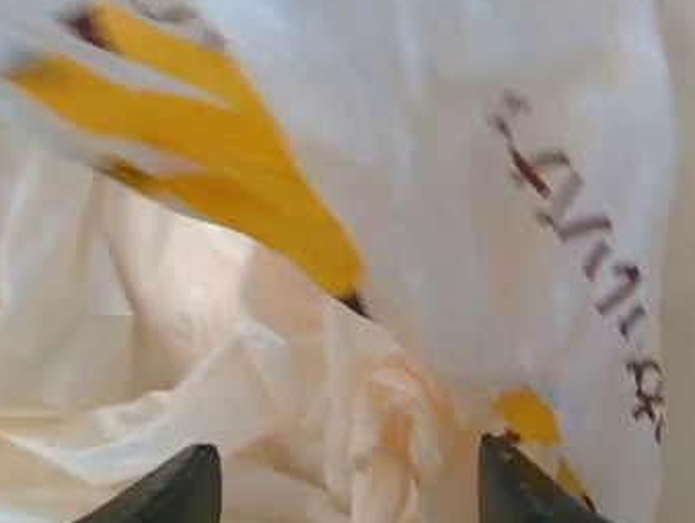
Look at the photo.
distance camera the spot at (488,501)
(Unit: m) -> Measured from the camera, the spot at (488,501) is 0.135 m away.
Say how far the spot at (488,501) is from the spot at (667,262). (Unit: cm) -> The spot at (488,501) and the spot at (667,262) are 8.1 cm apart.
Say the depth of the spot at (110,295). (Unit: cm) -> In camera coordinates, the spot at (110,295) has a depth of 22.1 cm.
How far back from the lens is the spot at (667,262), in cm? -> Seen from the camera, the spot at (667,262) lies at a depth of 18.5 cm.
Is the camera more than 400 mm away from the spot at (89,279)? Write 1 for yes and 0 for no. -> 0
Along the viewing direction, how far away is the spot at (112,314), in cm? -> The distance from the camera to the spot at (112,314) is 22.1 cm.
